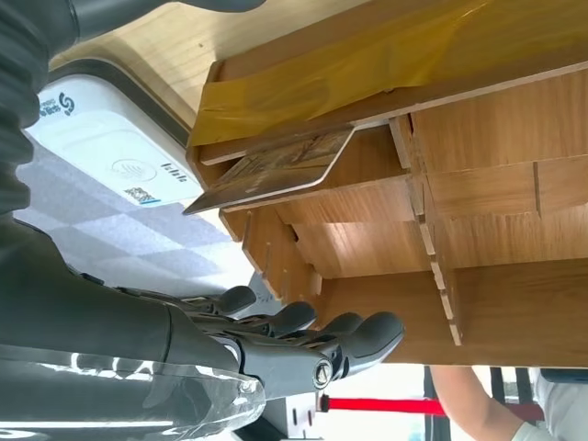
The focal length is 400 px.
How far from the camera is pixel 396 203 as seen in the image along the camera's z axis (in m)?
0.218

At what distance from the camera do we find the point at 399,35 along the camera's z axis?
0.166 m

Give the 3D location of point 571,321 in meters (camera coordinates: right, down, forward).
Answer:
(0.158, 0.058, 0.222)

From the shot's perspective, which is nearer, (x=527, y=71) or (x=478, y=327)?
(x=527, y=71)

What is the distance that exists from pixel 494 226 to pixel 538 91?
0.333 ft

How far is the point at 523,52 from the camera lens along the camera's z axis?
5.39 inches

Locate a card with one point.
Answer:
(270, 169)

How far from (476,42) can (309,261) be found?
18.8 centimetres

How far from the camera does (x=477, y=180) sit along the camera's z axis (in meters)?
0.204

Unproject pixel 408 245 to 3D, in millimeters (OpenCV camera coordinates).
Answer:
(77, 17, 266)

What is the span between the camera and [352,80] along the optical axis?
0.558 feet

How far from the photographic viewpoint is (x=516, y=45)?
139mm

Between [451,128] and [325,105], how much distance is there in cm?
5.7

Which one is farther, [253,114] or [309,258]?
[309,258]

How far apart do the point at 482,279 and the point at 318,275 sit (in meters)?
0.117

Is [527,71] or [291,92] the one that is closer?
[527,71]

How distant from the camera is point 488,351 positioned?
0.234 m

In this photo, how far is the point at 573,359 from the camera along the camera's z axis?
212 mm
